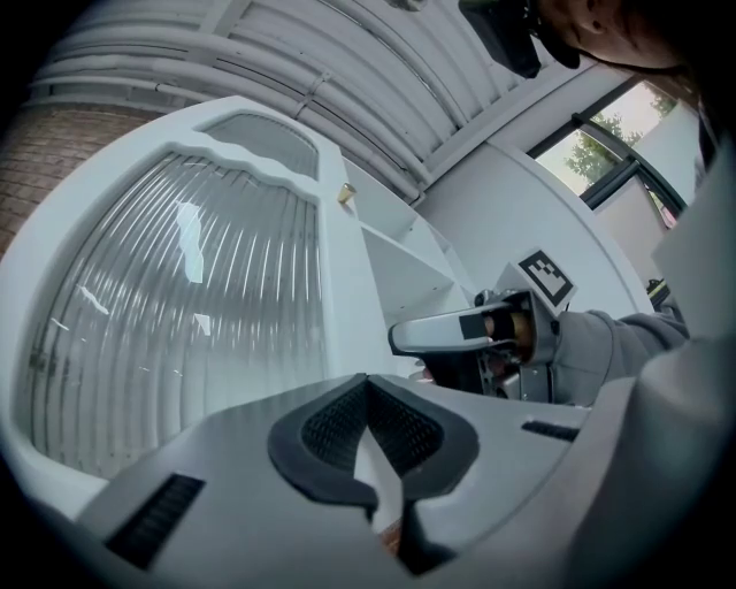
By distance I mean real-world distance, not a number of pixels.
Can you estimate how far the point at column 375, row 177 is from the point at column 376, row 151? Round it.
About 7in apart.
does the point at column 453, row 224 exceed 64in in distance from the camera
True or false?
false
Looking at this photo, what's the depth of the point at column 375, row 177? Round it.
44in.
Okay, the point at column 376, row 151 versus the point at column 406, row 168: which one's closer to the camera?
That would be the point at column 376, row 151.
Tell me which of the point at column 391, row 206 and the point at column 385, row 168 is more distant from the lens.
The point at column 385, row 168 is further away.
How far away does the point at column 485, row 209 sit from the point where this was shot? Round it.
Maybe 41in.
